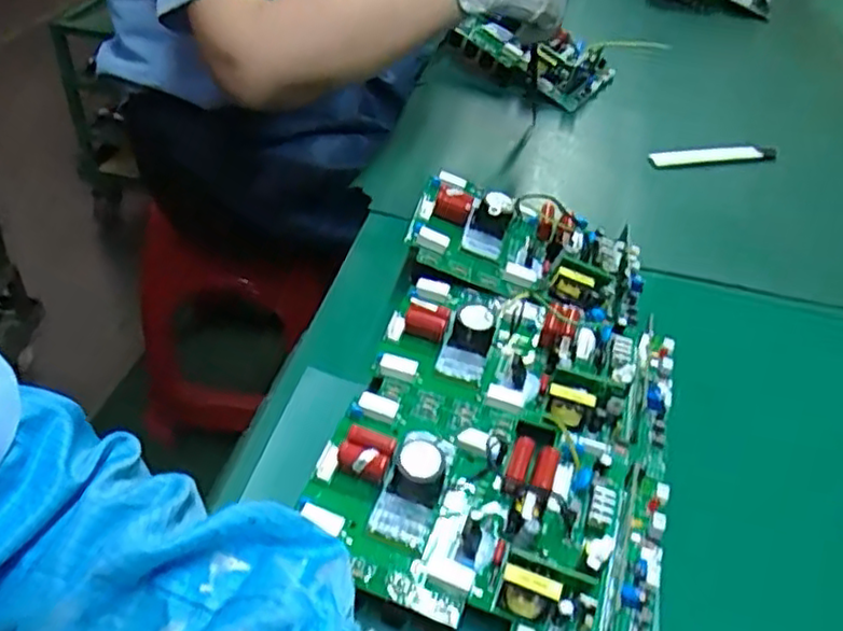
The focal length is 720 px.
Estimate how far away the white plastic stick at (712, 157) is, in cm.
69.8
